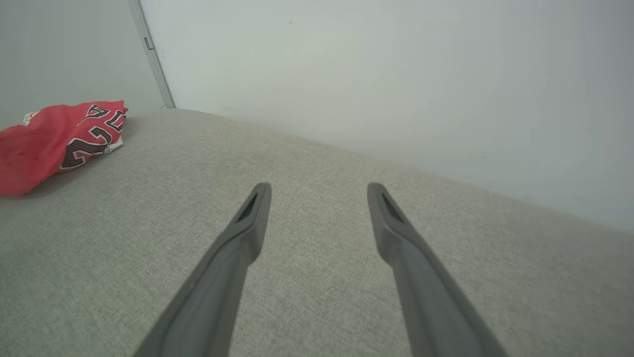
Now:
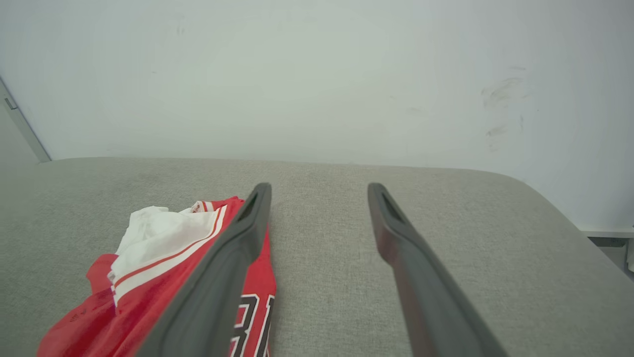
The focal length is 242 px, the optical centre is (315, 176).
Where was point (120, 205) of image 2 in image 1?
[222, 196]
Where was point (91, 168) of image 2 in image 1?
[203, 128]
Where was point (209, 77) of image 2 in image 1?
[356, 37]
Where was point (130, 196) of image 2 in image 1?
[236, 184]
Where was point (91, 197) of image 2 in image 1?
[193, 170]
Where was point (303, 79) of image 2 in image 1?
[503, 55]
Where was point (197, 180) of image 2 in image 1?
[324, 182]
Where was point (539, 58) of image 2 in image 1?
out of view
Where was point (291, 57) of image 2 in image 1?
[494, 18]
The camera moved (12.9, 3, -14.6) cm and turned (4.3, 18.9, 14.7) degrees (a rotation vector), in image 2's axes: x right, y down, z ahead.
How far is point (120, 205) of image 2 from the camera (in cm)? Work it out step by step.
Same point in image 1: (222, 196)
Lens distortion: small
Without the rotation = (222, 196) rotated by (-4.3, -18.9, -14.7) degrees = (125, 261)
Shift in y = 261 - 205 = 56 px
Pixels from centre = 261 - 176 = 85 px
Depth = (focal length × move down - pixels from centre × move ahead) / shift = (242 × 3 - 85 × (-14.6)) / 56 = (726 - (-1241)) / 56 = 1967 / 56 = 35.1 cm
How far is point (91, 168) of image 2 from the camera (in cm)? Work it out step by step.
Same point in image 1: (203, 128)
Lens distortion: too large to triangulate
Depth ≈ 49.5 cm
